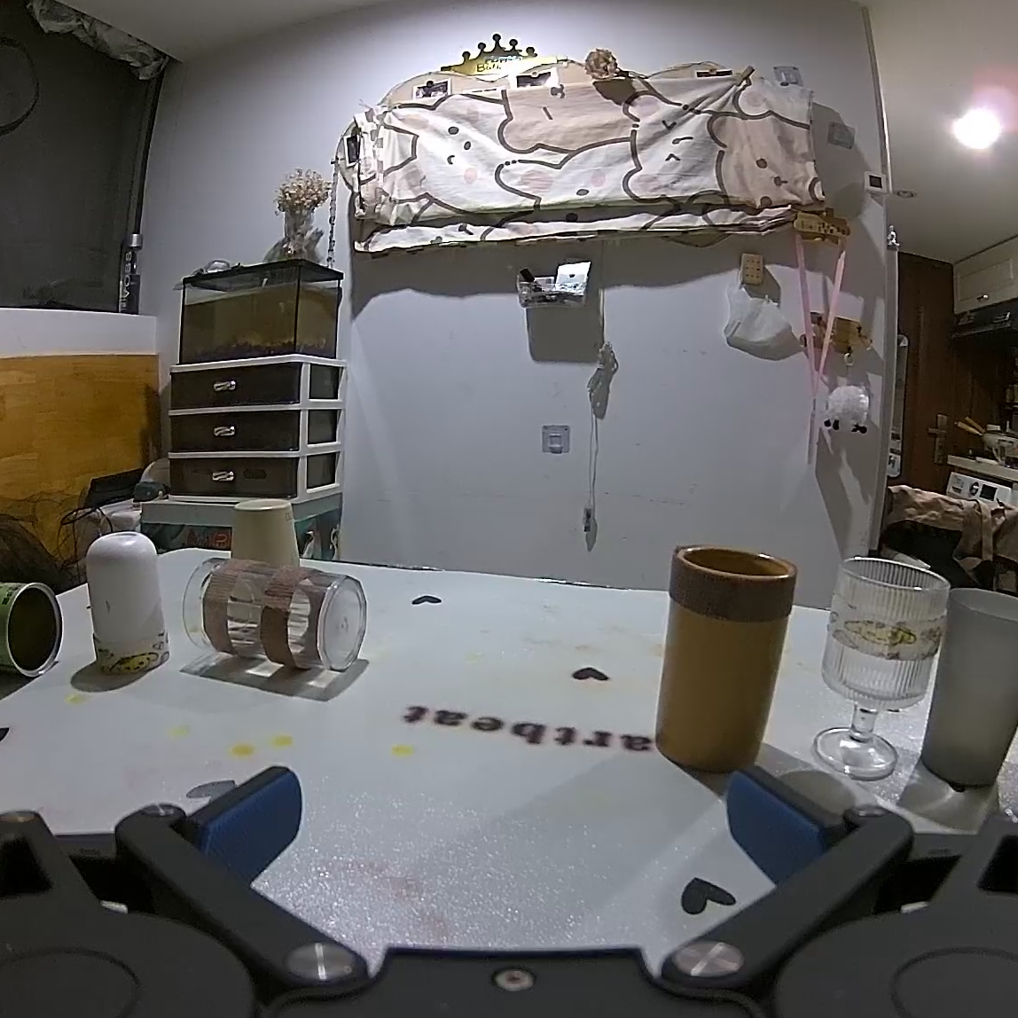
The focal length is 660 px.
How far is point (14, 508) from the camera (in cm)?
102.6
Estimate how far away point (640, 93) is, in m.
1.01
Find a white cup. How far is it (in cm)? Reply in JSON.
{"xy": [126, 615], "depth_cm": 43.7}
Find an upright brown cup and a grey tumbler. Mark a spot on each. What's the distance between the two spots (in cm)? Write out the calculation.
Upright brown cup: pixel (728, 656), depth ≈ 34.4 cm
Grey tumbler: pixel (985, 685), depth ≈ 31.8 cm
Gap across the image ≈ 16.4 cm
Depth gap = 34.4 − 31.8 = 2.6 cm
Straight-line distance = √(gap across the image² + depth gap²) = √(16.4² + 2.6²) = 16.6 cm
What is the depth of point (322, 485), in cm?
130.8
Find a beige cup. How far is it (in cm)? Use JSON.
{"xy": [265, 529], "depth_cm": 56.0}
